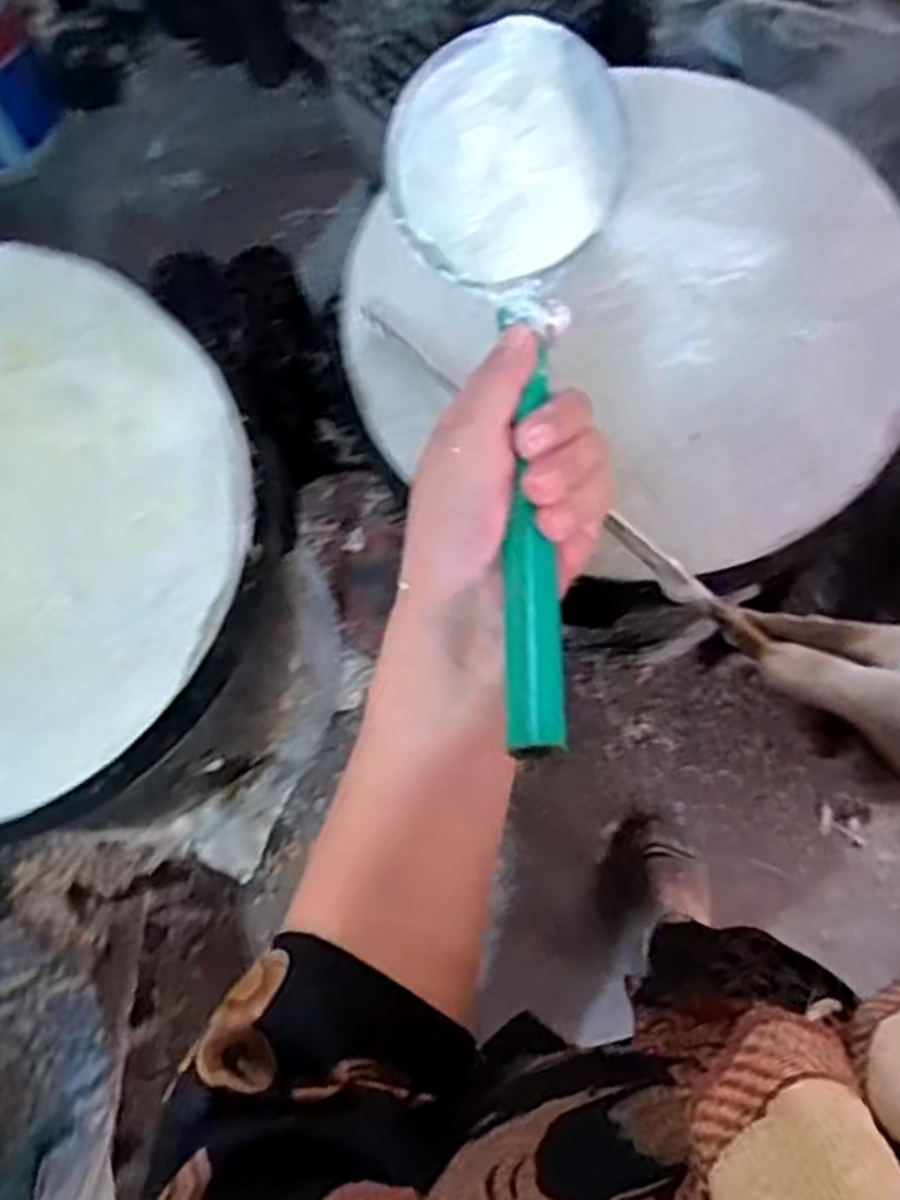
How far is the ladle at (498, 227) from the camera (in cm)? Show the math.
Edge pixels: (511, 13), (511, 752)
True span ≈ 29.8 cm
Span in pixels = 752 - 13 = 739 px
Focal length ≈ 890 px
Depth = focal length · true span / span in pixels = 890 · 29.8 / 739 = 35.9 cm
